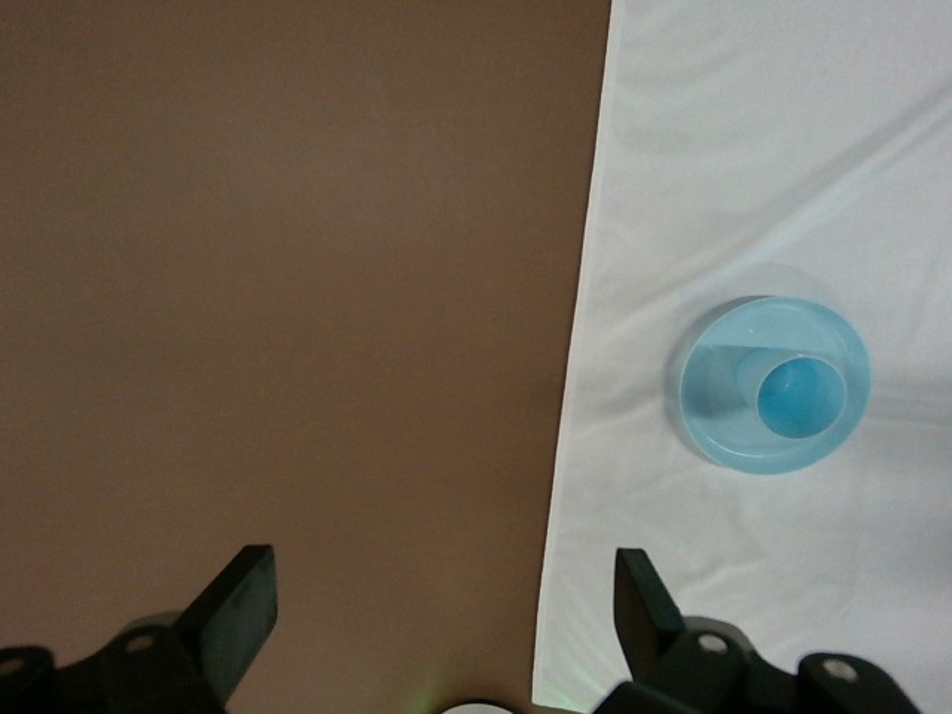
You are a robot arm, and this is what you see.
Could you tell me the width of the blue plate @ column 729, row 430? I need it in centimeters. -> About 18.8 centimeters
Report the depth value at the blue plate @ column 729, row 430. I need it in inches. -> About 23.3 inches
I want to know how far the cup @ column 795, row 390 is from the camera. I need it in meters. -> About 0.549 meters
